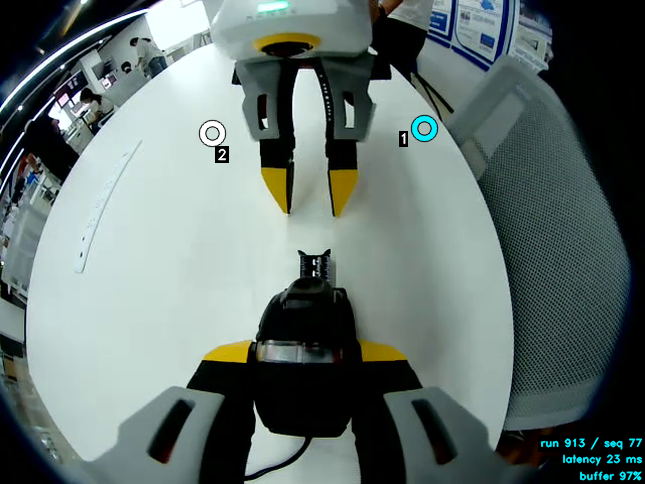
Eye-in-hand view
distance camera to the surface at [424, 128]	0.248m
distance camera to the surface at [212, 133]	0.266m
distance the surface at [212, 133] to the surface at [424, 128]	0.317m
